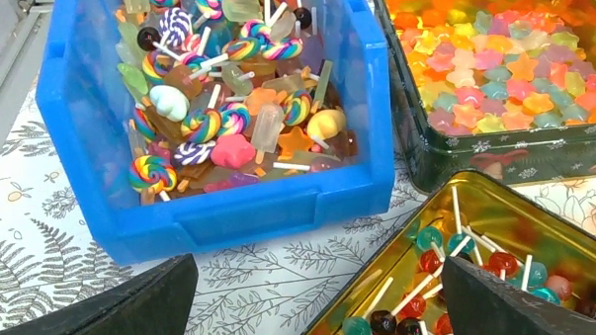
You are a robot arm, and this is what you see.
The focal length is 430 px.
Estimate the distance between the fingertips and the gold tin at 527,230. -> 13.3 centimeters.
